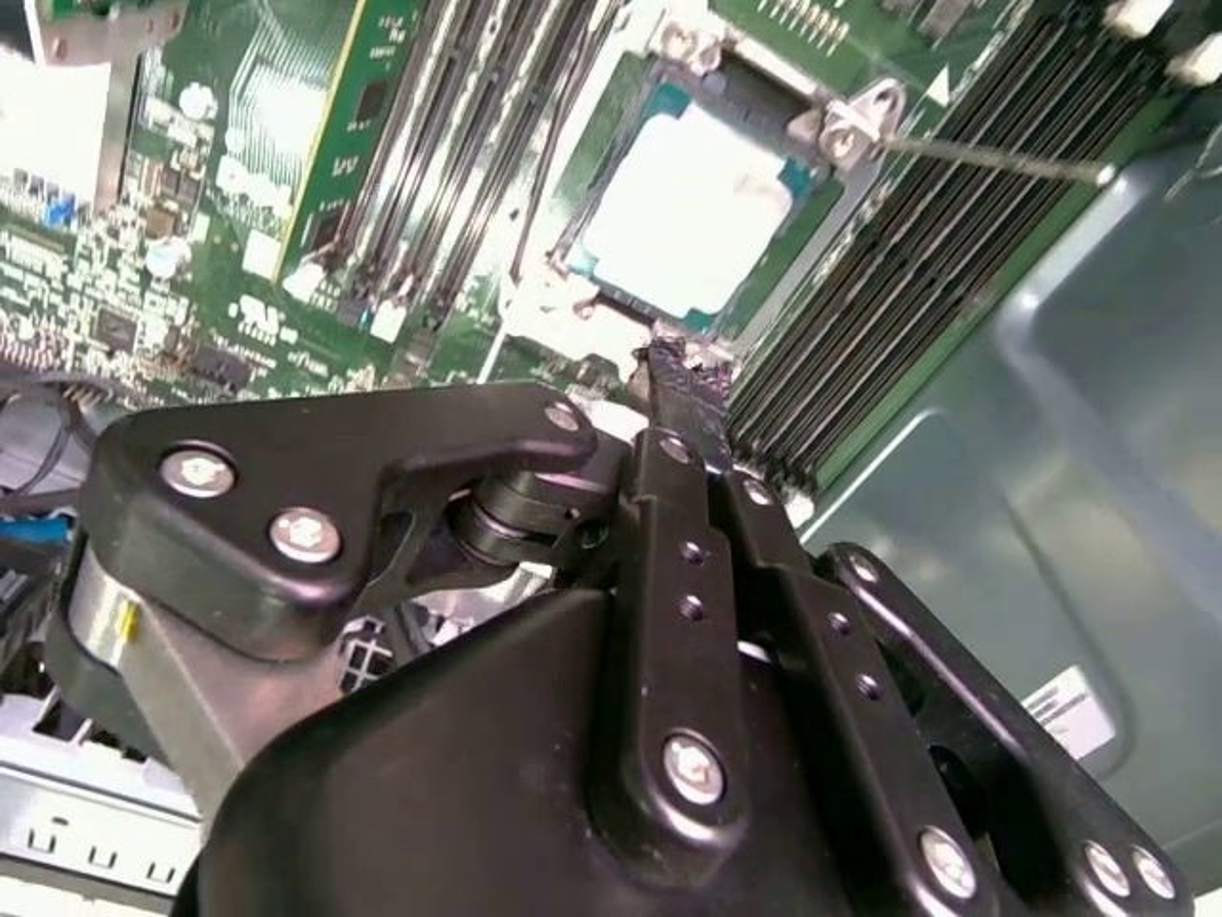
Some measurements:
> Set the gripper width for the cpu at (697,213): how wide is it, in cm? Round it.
About 4 cm, judging by the image.
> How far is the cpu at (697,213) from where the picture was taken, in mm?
Close to 193 mm.
